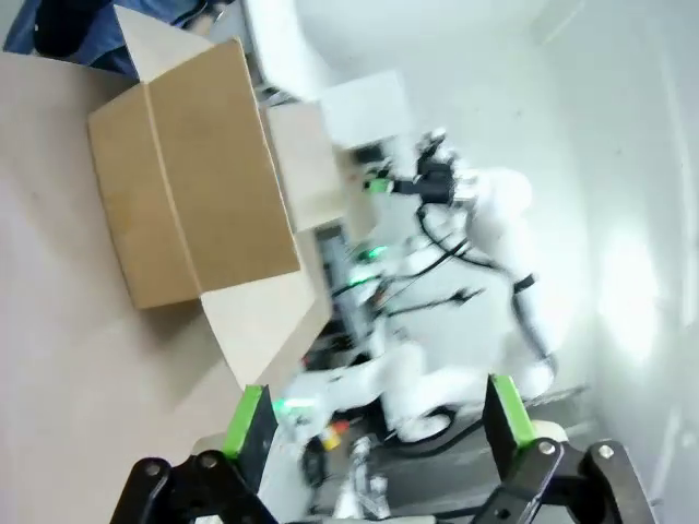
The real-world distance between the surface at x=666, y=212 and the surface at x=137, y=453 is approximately 283 centimetres.
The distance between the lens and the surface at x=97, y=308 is 37 centimetres.
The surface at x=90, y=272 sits 36 centimetres from the camera.
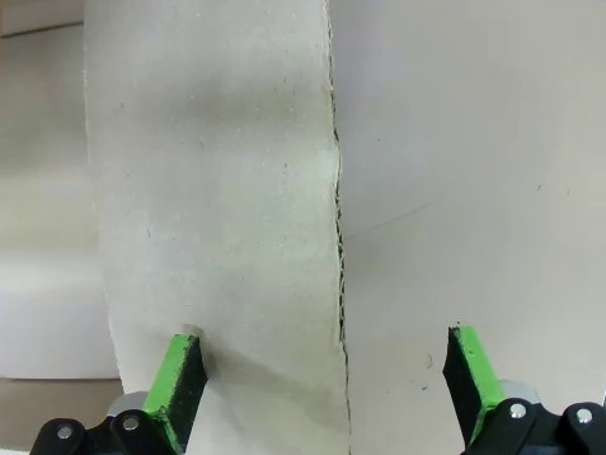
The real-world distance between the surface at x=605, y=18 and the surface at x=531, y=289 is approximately 22 centimetres.
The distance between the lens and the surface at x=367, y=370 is 30 centimetres.
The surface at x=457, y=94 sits 29 centimetres from the camera.
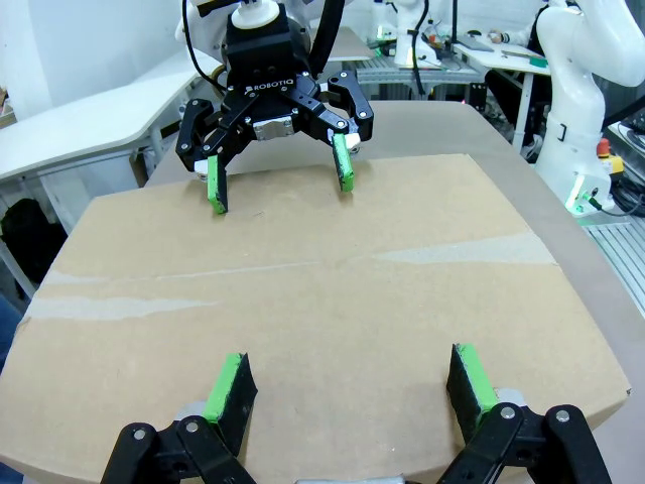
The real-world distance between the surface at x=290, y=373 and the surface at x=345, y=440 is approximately 4 centimetres.
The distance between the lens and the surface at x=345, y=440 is 13 centimetres.
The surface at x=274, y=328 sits 17 centimetres from the camera.
